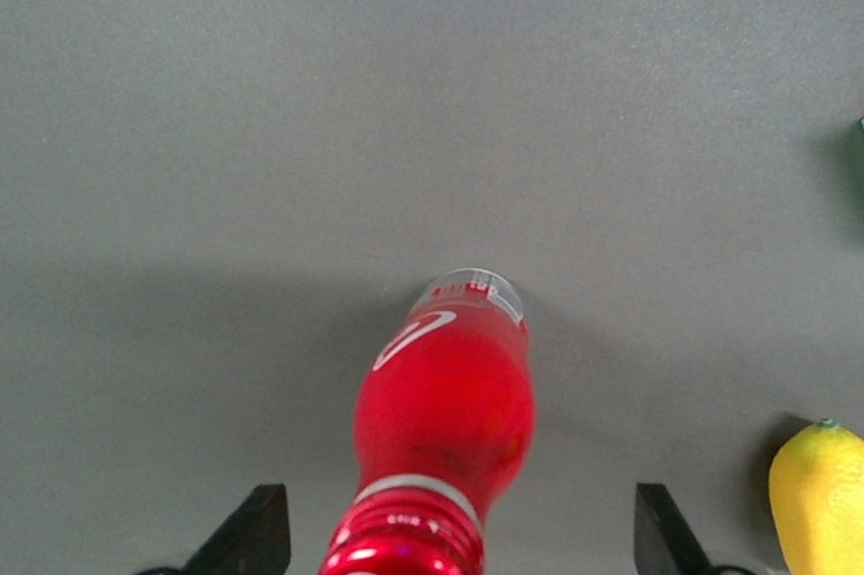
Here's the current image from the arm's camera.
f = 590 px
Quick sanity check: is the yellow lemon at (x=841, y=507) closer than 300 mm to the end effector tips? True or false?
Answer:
True.
